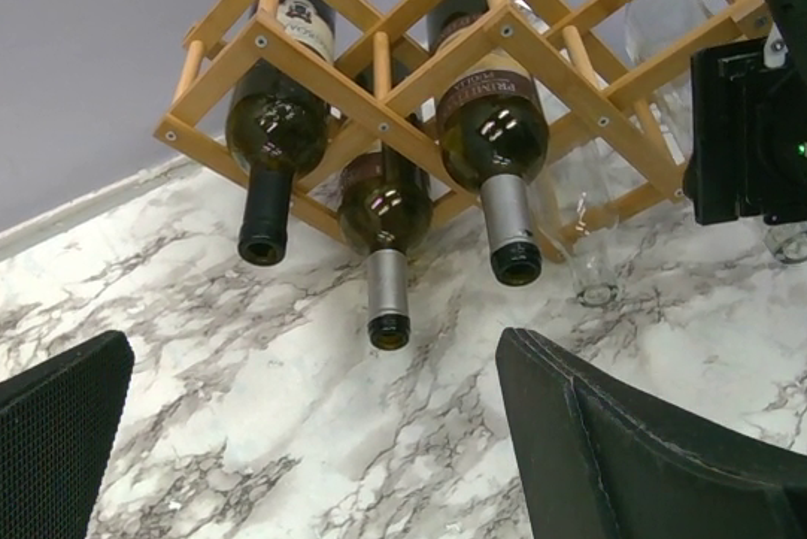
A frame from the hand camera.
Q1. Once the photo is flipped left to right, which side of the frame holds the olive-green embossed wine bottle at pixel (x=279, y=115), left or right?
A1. right

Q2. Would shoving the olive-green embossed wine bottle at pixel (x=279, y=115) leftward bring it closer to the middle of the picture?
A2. no

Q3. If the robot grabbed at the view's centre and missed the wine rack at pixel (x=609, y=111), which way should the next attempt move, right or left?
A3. right

